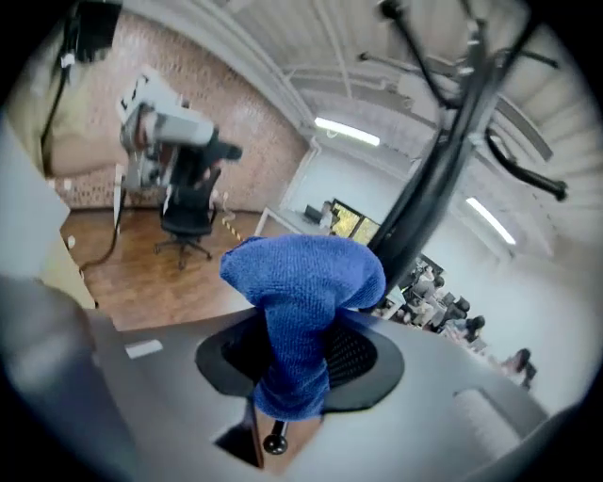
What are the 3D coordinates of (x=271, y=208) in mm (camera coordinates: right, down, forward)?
(-454, -412, 2005)

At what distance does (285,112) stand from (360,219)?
10.141ft

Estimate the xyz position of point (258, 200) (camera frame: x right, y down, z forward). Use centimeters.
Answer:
(-114.6, -95.1, 350.5)

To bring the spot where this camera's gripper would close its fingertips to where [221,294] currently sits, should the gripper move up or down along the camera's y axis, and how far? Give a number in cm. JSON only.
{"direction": "down", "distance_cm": 53.0}

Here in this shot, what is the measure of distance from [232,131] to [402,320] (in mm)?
4685

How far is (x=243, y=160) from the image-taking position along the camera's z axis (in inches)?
97.57

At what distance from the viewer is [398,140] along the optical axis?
7.114ft

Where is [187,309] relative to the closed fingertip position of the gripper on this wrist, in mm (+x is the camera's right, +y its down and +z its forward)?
(-974, 564, 831)

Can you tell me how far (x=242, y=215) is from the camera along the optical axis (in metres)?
3.203

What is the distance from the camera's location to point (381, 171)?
10.107 feet

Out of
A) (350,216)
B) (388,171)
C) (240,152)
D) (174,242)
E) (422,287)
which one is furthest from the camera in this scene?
(350,216)

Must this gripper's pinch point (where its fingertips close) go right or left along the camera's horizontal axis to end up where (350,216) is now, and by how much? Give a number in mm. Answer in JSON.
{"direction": "right", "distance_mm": 1291}

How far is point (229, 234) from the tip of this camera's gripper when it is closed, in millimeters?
2477

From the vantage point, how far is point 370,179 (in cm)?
321.2

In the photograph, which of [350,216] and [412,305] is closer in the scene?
[412,305]

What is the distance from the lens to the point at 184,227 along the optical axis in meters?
1.105

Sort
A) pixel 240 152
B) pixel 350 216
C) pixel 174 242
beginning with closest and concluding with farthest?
pixel 240 152
pixel 174 242
pixel 350 216

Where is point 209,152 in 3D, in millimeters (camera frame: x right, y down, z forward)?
(-138, -126, 169)

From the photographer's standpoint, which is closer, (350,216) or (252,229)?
(252,229)

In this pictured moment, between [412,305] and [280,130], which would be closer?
[412,305]

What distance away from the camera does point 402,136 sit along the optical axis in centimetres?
196.4

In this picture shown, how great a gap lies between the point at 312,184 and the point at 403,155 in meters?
2.387

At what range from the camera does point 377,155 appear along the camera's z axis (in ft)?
8.185

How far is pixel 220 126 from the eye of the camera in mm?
1707

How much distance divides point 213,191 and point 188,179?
2739mm

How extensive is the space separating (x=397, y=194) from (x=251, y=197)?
11.569ft

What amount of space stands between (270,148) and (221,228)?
6.577 feet
